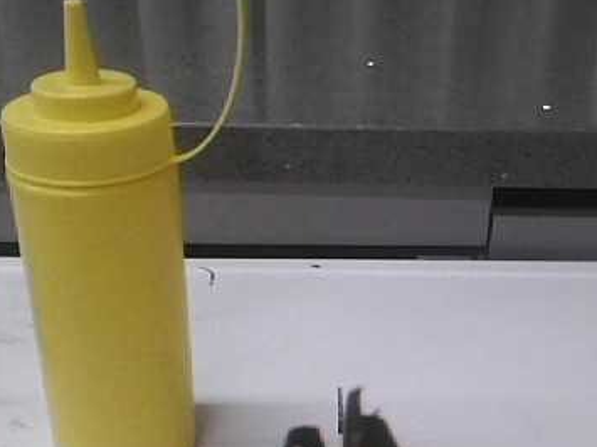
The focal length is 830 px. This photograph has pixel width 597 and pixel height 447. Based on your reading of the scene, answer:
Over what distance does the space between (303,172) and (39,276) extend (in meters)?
0.243

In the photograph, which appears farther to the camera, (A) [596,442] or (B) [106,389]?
(A) [596,442]

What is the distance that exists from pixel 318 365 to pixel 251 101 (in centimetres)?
20.6

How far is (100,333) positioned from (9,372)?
0.146 m

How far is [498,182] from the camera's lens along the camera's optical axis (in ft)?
1.740

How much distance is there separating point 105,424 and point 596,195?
36.6cm

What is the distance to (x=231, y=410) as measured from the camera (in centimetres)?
41.3

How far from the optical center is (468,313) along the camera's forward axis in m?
0.500

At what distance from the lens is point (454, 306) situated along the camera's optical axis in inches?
20.03

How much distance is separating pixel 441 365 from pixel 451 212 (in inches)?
5.45

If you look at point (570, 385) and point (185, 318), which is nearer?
point (185, 318)

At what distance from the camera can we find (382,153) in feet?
1.723

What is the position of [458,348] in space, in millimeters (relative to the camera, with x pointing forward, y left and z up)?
(466, -91, -71)

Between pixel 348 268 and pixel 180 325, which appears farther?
pixel 348 268

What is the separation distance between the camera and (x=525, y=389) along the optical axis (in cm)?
43.0

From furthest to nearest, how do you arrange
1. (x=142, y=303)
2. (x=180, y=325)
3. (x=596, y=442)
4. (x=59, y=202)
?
1. (x=596, y=442)
2. (x=180, y=325)
3. (x=142, y=303)
4. (x=59, y=202)

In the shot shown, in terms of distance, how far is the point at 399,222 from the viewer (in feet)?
1.837

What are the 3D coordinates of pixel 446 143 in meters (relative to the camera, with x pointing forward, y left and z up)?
(0.520, -0.093, 0.050)

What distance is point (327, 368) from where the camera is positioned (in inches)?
17.60

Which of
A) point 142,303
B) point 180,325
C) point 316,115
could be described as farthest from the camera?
point 316,115

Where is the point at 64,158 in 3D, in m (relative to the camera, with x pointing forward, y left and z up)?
(0.293, 0.081, 0.022)

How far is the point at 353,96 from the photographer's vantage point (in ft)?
1.907

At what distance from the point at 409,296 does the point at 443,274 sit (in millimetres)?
38
